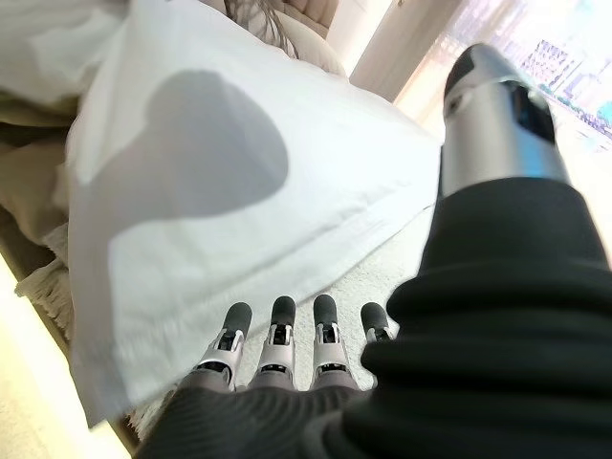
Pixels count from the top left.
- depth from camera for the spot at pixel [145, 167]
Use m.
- It's 0.330 m away.
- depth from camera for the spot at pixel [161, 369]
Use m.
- It's 0.313 m away.
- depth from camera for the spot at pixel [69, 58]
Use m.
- It's 0.331 m away.
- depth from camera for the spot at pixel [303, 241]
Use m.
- It's 0.350 m away.
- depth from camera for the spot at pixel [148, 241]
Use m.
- It's 0.322 m away.
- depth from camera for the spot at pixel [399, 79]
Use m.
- It's 3.001 m away.
